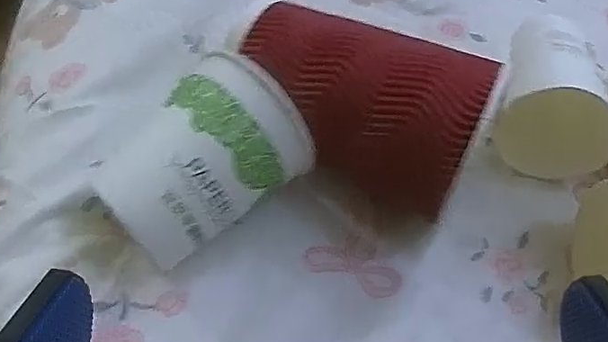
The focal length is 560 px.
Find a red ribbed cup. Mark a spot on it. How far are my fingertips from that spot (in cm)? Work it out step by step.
Where the fingertips would meet: at (323, 263), depth: about 13.1 cm
Red ribbed cup: at (393, 107), depth: about 23.2 cm
Forward = object depth - fingertip depth = 23.2 - 13.1 = 10.1 cm
Right of the fingertips: about 2.9 cm
Down from the fingertips: about -3.9 cm
Total distance = sqrt(forward^2 + right^2 + down^2) = sqrt(10.1^2 + 2.9^2 + (-3.9)^2) = 11.2 cm
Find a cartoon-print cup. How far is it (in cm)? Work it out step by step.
Location: (228, 136)
Edges: (120, 222), (283, 92)
Size in the image = sqrt((283 - 120)^2 + (222 - 92)^2) = 208 px
Real size: about 8.4 cm
Depth = focal length * real size / size in the image = 560 * 8.4 / 208 = 22.6 cm
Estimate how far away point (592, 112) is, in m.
0.264
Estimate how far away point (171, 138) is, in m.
0.215
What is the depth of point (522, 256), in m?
0.277
